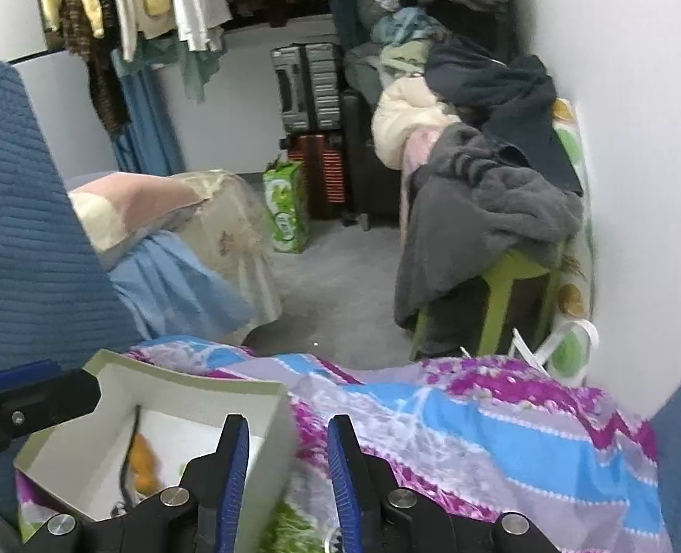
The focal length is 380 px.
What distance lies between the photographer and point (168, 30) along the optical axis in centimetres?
117.0

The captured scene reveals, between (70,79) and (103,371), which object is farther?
(70,79)

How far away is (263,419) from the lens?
1.149 feet

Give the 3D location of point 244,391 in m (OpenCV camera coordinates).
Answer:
(-0.087, 0.105, 0.326)

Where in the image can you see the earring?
(333, 541)

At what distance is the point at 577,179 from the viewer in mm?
744

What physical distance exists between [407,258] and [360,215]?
0.794 meters

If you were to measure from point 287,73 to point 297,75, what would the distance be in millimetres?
44

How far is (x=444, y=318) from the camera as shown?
0.924m

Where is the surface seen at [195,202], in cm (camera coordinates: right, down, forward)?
(-25.3, -13.7, 62.9)

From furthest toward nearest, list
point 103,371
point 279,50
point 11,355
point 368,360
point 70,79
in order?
point 70,79
point 279,50
point 368,360
point 103,371
point 11,355

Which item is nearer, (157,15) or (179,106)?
(157,15)

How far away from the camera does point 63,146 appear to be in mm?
1759

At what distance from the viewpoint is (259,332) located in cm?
115.3

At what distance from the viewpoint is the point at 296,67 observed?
4.520 ft

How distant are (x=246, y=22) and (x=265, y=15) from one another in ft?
0.458

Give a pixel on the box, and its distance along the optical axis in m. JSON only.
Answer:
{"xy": [188, 383], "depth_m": 0.336}

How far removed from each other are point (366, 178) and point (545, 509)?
1.390 metres

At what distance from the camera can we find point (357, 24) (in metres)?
1.538
